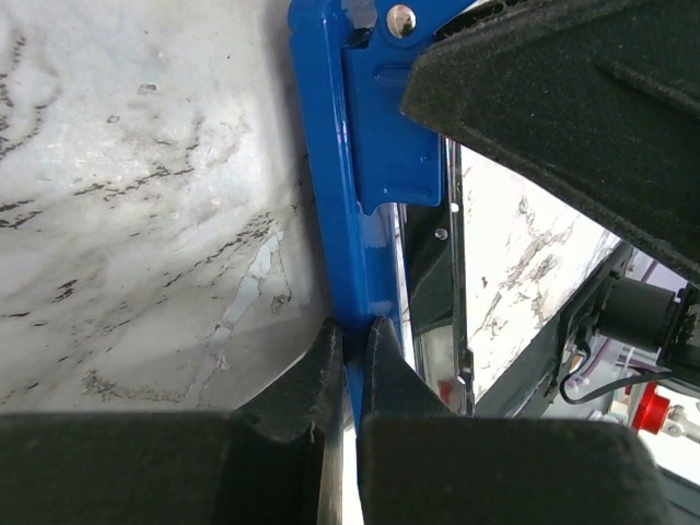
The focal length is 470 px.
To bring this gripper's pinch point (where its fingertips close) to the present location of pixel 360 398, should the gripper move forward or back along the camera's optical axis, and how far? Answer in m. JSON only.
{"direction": "back", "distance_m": 0.065}

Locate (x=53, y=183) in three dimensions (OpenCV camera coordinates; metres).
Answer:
(-0.051, -0.014, 0.085)

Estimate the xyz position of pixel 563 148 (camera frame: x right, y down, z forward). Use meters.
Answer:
(0.040, -0.021, 0.085)

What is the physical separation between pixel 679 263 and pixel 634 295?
1.314ft

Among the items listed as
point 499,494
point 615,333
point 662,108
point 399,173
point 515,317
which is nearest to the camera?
point 499,494

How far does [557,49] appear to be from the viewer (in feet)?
0.26

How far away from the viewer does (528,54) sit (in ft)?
0.26

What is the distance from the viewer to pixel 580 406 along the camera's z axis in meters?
0.51

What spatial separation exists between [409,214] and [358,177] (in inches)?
1.14

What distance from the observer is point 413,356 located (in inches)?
6.46

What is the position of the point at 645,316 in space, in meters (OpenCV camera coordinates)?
(0.269, 0.049, 0.410)

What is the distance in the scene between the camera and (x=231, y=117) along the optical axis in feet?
0.35

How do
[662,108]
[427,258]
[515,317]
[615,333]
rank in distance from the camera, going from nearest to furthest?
[662,108]
[427,258]
[515,317]
[615,333]

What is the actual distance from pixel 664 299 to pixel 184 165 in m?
0.45

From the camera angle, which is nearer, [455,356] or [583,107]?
[583,107]

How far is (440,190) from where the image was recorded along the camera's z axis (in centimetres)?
11.6

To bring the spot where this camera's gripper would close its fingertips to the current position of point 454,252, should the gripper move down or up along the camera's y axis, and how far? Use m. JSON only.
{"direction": "up", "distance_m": 0.024}

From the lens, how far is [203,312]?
117 mm

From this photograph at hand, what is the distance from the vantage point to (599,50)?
76 millimetres

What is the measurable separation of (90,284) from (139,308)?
0.01 m

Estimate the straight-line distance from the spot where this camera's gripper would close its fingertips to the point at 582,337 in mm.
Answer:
340

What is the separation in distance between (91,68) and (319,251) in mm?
74

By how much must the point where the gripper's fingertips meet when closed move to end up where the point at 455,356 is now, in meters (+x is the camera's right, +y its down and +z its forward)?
(0.035, 0.013, 0.018)

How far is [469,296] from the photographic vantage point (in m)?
0.23

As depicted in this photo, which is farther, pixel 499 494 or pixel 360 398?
pixel 360 398

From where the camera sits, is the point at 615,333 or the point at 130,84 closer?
the point at 130,84

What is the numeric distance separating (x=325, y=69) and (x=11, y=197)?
0.06 metres
